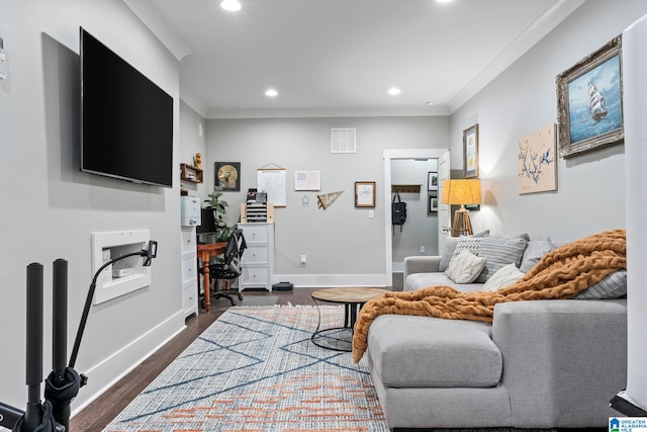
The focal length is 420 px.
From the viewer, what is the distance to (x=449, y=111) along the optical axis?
6.18 m

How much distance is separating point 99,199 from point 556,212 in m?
3.26

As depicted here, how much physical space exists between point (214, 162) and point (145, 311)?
139 inches

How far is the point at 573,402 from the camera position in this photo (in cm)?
182

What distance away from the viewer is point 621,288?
6.26 ft

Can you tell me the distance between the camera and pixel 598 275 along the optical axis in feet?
6.39

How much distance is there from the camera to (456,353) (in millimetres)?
1820

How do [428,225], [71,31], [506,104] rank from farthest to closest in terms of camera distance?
[428,225], [506,104], [71,31]

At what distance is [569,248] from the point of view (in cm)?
214

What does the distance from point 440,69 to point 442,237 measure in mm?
2285

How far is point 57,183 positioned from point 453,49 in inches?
138

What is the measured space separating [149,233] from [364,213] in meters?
3.71

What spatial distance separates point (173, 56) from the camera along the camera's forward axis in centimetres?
378

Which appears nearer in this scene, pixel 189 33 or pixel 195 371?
pixel 195 371

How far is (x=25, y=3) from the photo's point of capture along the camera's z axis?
1.91 m

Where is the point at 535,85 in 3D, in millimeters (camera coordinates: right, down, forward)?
(1821, -1121, 3643)

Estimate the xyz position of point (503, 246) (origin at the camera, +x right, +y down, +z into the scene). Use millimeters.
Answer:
(1496, 251, 3512)

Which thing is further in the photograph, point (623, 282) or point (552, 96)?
point (552, 96)

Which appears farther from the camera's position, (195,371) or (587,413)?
(195,371)

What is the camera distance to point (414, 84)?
5.09m

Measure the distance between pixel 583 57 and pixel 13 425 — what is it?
351 centimetres

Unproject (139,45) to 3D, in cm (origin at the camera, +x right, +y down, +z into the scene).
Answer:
(-134, -124, 307)

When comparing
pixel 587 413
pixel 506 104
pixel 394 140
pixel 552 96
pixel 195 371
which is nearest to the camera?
pixel 587 413
